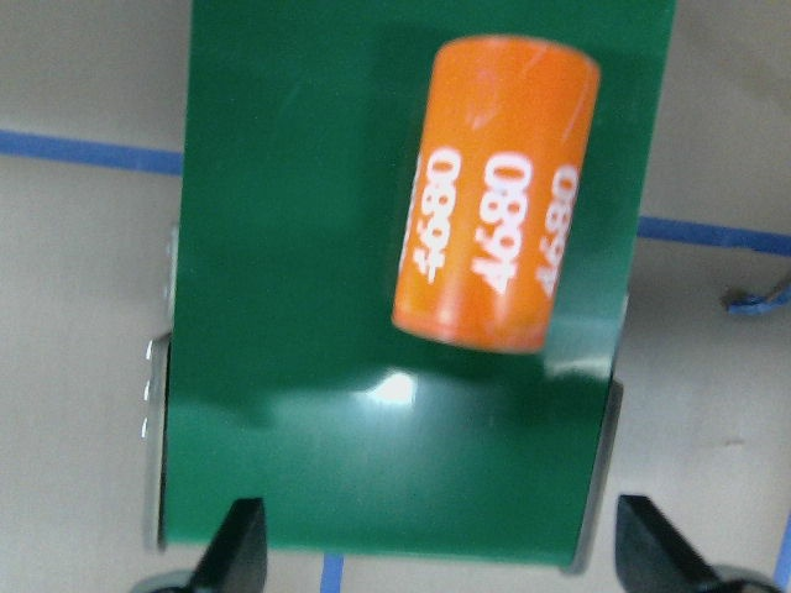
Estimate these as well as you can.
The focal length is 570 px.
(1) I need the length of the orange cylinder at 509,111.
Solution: 84 mm.
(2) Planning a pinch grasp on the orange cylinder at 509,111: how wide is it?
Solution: Somewhere near 46 mm.
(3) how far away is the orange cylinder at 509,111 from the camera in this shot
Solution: Around 152 mm.
